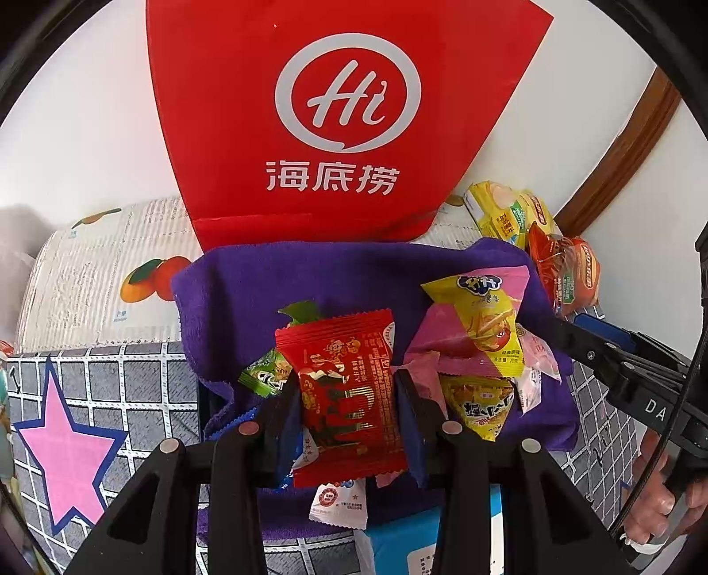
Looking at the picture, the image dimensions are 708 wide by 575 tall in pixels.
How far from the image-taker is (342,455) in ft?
0.33

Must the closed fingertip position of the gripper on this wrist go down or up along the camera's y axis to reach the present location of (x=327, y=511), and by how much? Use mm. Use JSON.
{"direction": "down", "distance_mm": 89}

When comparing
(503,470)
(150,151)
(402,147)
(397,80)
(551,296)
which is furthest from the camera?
(551,296)

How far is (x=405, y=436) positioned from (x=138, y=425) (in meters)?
0.20

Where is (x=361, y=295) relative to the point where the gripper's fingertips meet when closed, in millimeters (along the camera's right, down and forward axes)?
(11, -45, 99)

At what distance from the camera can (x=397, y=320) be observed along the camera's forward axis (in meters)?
0.23

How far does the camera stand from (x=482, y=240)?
0.29 m

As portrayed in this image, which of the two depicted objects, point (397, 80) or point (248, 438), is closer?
point (248, 438)

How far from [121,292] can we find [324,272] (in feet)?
0.65

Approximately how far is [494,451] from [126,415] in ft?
0.78

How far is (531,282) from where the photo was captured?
25.2 cm

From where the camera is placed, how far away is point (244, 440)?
0.229 feet

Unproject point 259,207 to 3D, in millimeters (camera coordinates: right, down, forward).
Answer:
(-68, -76, 190)

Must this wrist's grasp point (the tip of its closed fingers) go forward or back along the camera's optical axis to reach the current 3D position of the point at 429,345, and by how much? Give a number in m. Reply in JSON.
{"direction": "forward", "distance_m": 0.079}

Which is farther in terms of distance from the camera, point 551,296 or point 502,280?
point 551,296

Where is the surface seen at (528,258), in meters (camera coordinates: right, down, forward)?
(0.205, -0.056, 0.258)

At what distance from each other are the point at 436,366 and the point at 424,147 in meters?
0.16

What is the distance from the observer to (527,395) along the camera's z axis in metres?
0.20

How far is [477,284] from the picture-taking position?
7.91 inches

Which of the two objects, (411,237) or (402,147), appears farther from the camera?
(411,237)

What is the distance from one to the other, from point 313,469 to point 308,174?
174 millimetres

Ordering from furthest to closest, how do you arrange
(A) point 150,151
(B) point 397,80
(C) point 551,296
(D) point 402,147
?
(C) point 551,296
(A) point 150,151
(D) point 402,147
(B) point 397,80

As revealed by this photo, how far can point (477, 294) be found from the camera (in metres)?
0.20

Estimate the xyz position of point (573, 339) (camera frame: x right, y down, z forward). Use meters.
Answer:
(0.127, 0.018, 0.114)

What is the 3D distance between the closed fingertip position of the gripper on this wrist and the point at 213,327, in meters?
0.10

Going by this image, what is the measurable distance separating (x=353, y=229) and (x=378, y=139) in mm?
91

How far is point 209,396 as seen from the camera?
0.15m
